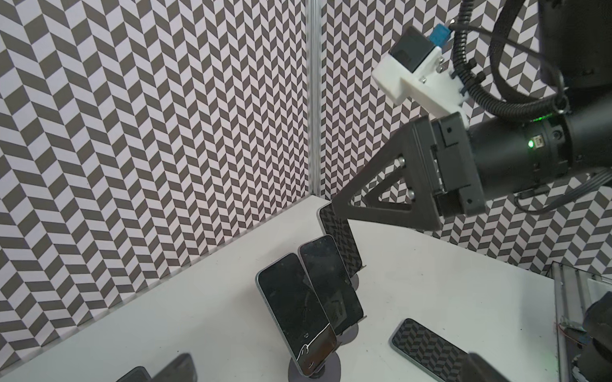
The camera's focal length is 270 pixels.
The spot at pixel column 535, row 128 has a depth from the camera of 17 centimetres.
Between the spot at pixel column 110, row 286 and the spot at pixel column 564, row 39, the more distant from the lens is the spot at pixel column 110, row 286.
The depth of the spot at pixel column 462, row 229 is 72 centimetres.
